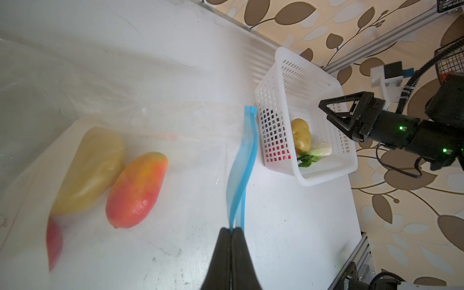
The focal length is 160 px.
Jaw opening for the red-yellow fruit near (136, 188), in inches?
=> 1.9 inches
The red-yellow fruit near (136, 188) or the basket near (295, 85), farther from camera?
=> The basket is further away.
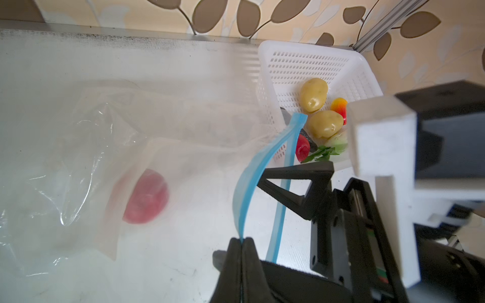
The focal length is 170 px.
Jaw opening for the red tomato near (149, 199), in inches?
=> 2.2 inches
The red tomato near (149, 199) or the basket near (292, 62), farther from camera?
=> The basket is further away.
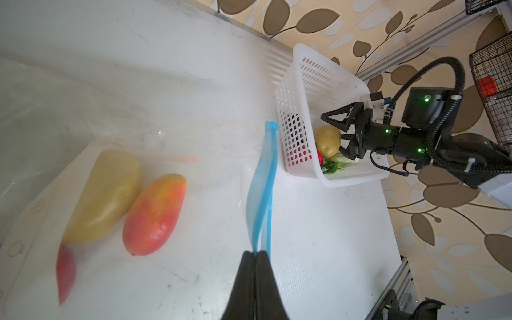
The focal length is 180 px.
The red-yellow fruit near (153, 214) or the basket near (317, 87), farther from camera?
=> The basket is further away.
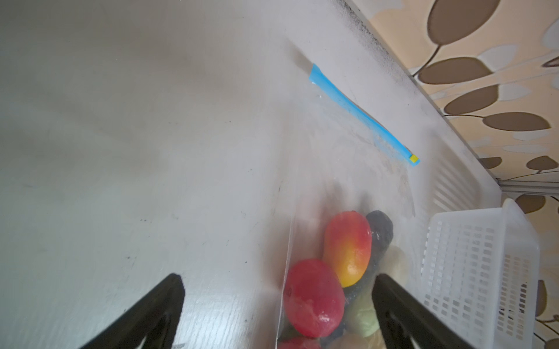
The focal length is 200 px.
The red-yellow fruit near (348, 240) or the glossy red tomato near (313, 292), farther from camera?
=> The red-yellow fruit is further away.
